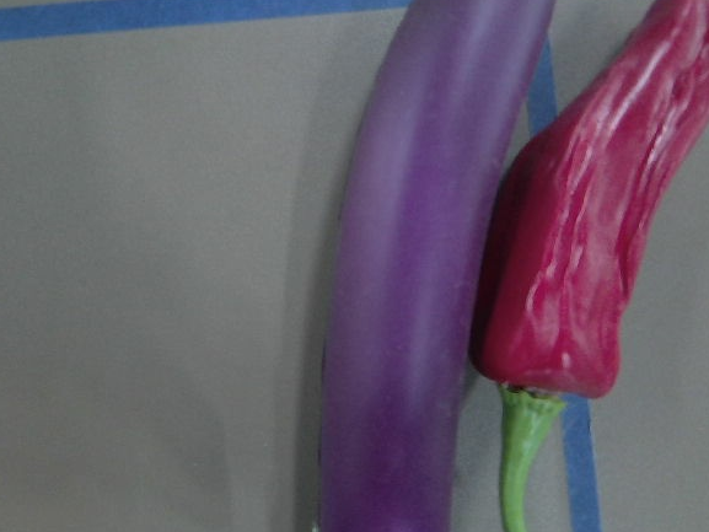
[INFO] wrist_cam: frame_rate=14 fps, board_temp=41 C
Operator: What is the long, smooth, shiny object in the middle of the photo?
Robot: A purple eggplant
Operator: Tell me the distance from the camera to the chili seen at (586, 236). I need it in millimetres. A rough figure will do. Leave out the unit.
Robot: 147
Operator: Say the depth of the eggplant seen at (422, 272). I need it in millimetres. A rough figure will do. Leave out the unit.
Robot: 143
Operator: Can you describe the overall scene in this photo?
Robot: A long purple eggplant and a wrinkled red pepper lie side by side on a dull grey-brown surface. Strips of blue tape run along the top and down the right side, and the left part of the surface is empty.
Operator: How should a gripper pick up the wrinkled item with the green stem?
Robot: Grip it gently around its body so the skin isn't crushed and the stem doesn't snap.
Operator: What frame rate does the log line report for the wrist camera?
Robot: 14 fps
